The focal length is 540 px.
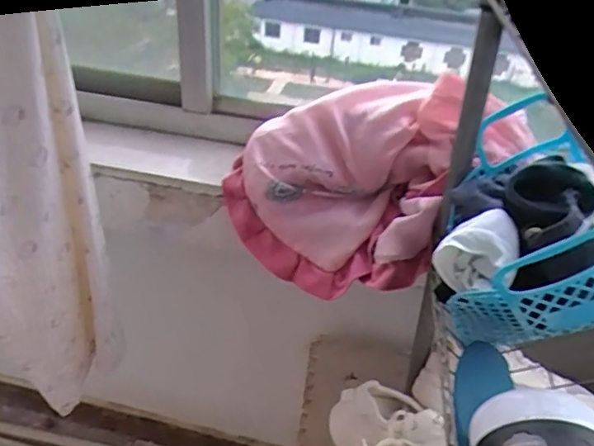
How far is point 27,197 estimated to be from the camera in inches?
23.69

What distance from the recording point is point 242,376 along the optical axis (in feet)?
4.080

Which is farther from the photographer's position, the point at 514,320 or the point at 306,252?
the point at 306,252

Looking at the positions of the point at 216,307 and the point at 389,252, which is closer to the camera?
the point at 389,252

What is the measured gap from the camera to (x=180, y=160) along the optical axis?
0.831 meters

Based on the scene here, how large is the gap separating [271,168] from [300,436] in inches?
32.36

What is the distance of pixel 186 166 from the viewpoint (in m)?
0.842

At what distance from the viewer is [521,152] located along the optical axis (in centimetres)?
59.7

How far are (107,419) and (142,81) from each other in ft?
3.212

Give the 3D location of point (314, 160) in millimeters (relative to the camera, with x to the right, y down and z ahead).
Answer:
(23, -82, 708)

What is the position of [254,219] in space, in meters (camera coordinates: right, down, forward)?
(-0.059, -0.005, 0.754)

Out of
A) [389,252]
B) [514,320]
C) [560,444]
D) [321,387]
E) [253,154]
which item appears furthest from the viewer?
[321,387]

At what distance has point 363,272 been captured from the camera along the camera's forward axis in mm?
695

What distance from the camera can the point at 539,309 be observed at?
0.494 meters

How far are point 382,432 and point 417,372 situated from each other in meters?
0.109

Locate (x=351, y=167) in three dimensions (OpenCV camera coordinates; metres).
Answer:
(0.069, -0.071, 0.686)

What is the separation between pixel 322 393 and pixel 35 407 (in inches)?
32.18

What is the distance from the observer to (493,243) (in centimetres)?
49.9

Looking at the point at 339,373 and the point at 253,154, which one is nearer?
the point at 253,154

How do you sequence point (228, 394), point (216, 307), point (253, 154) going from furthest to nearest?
1. point (228, 394)
2. point (216, 307)
3. point (253, 154)

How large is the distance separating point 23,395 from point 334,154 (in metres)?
1.217

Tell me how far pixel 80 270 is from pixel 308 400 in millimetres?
638

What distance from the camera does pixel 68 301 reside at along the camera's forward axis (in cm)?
72.2
